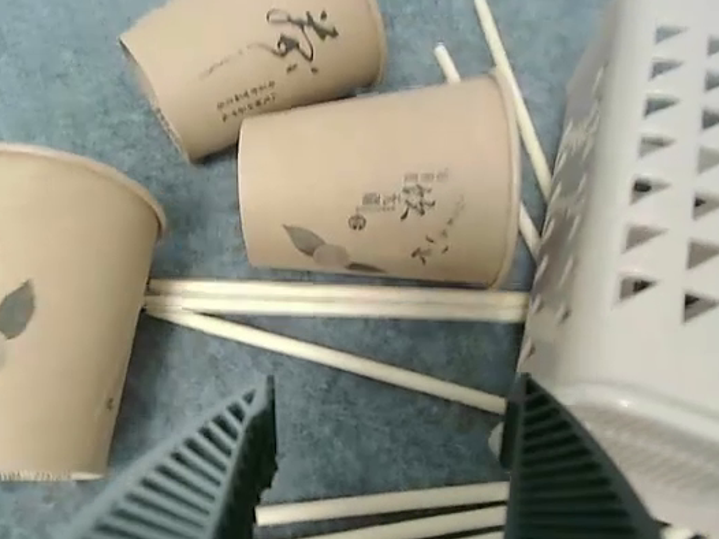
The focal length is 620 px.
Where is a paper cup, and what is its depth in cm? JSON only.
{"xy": [22, 312], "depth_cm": 14.9}
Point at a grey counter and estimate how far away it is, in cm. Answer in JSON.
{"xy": [22, 38], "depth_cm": 23.1}
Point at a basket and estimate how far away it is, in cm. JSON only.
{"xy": [663, 230], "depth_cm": 15.9}
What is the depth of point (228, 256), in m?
0.204
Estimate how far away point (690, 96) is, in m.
0.179
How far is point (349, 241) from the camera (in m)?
0.180
